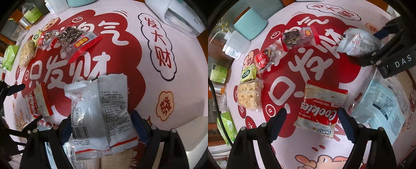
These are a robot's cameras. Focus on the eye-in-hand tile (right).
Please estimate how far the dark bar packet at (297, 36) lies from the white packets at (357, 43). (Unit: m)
Close to 0.119 m.
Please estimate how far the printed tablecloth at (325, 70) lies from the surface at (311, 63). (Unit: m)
Close to 0.029 m.
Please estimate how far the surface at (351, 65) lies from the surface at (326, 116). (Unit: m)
Close to 0.101 m.
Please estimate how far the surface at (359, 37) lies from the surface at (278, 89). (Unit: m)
Close to 0.173 m.
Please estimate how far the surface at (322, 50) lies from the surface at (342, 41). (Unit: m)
Close to 0.045 m.
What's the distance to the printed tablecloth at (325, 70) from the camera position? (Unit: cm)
It's 13.8 cm away.
